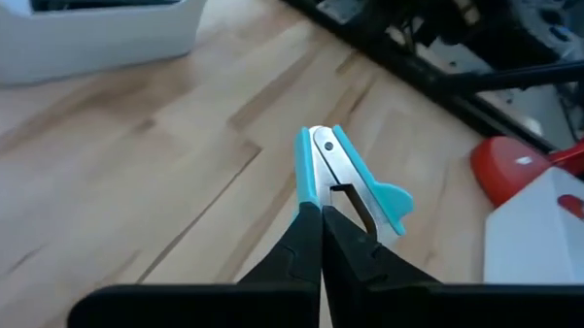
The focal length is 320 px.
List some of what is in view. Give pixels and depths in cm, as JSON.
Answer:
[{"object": "teal staple remover", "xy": [352, 180], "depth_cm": 12.9}]

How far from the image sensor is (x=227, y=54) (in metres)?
0.347

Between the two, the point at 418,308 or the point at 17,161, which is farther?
the point at 17,161

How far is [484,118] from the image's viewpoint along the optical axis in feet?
1.473

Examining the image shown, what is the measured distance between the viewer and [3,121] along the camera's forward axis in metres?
0.223

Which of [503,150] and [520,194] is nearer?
[520,194]

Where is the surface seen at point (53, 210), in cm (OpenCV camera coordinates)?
(-15.6, 3.0, 20.4)

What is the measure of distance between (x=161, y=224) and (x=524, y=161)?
1.396 feet

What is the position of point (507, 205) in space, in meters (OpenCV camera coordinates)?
(0.213, 0.041, 0.309)

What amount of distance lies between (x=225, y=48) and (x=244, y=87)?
2.53 inches

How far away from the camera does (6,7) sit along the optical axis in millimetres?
186

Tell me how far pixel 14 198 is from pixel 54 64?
10.3 cm

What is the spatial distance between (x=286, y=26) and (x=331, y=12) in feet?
0.252

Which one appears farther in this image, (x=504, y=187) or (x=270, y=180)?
(x=504, y=187)

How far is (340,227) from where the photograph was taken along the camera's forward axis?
87 millimetres

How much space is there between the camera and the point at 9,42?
20.1cm

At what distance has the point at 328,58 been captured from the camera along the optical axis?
429 millimetres

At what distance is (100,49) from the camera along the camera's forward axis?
0.245m
